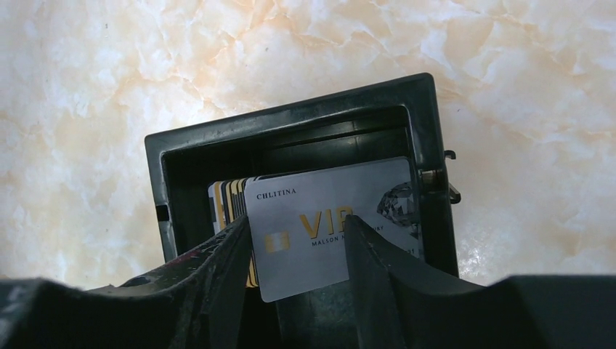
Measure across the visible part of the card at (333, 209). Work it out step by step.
Actual size ~ 5.5 cm
Edges: (327, 170), (345, 279)
Apparent size = sqrt((345 - 327)**2 + (279 - 170)**2) = 110 px
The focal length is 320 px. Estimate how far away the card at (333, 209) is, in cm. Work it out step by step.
Depth = focal length * actual size / apparent size = 320 * 5.5 / 110 = 16.0 cm
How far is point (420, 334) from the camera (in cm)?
5.7
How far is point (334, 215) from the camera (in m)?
0.151
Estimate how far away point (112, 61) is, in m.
0.238
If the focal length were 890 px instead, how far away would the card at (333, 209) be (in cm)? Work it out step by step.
Depth = focal length * actual size / apparent size = 890 * 5.5 / 110 = 44.5 cm
